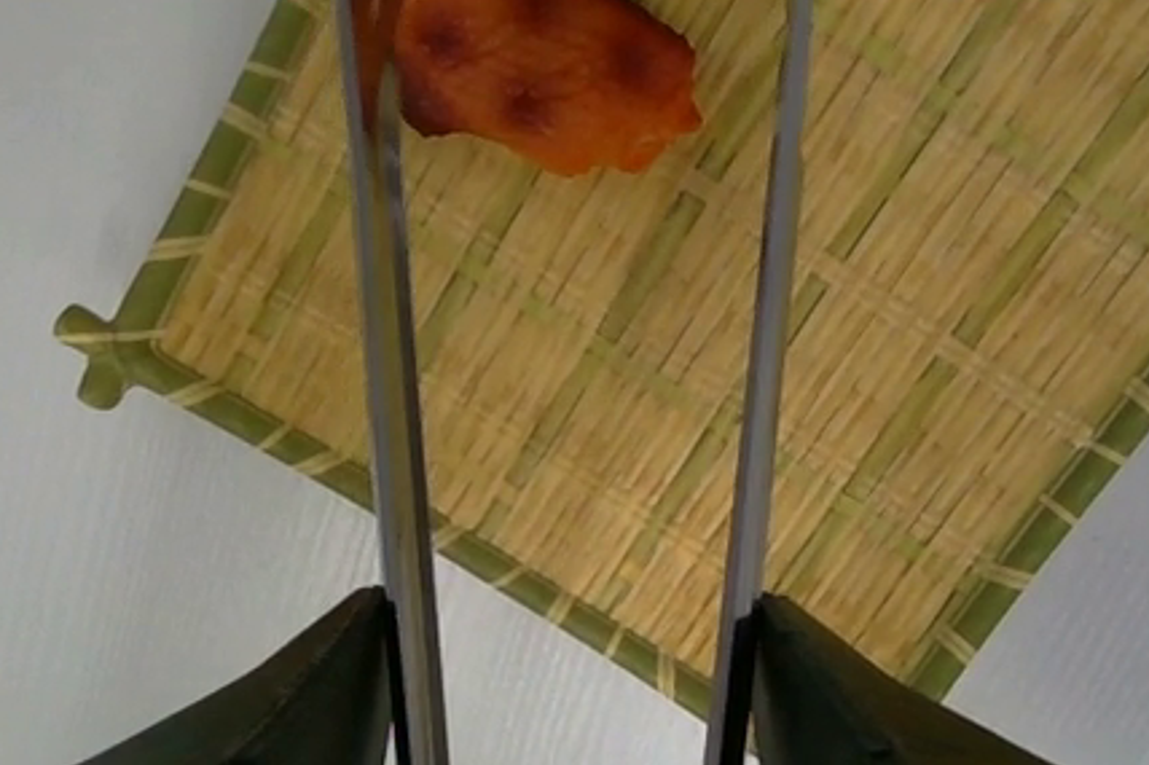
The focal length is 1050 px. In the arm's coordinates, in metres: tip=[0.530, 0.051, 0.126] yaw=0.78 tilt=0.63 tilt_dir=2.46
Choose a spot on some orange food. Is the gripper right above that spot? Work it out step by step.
Orange food: at (519, 52)
Where the gripper would land: (618, 463)
Gap right in the image ≈ -0.020 m
Gap up in the image ≈ 0.089 m
Image right, in the arm's axes = (cos(yaw), sin(yaw)) = (cos(0.78), sin(0.78)) = (0.711, 0.703)
Image up, in the arm's axes = (-sin(yaw), cos(yaw)) = (-0.703, 0.711)
Move = gap right × image right + gap up × image up = -0.020 × (0.711, 0.703) + 0.089 × (-0.703, 0.711) = (-0.077, 0.049) m
Goal = tip + move = (0.530, 0.051) + (-0.077, 0.049) = (0.453, 0.100) m
Length of the move = √((-0.077)² + 0.049²) = 0.091 m
Lined up (within 0.02 m)? 0.091 ≥ 0.02, so no
